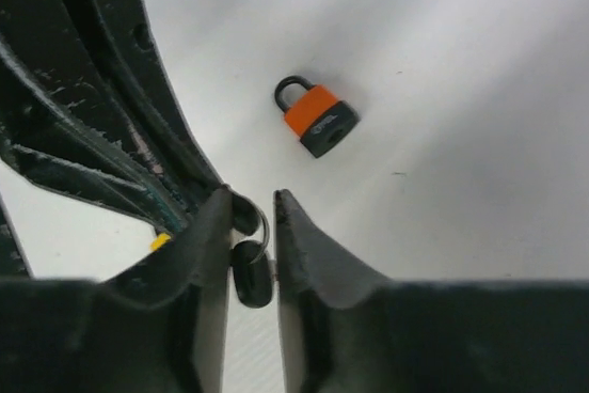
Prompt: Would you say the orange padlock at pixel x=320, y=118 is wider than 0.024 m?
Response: Yes.

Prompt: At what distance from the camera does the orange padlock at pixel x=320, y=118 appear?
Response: Maybe 34.4 cm.

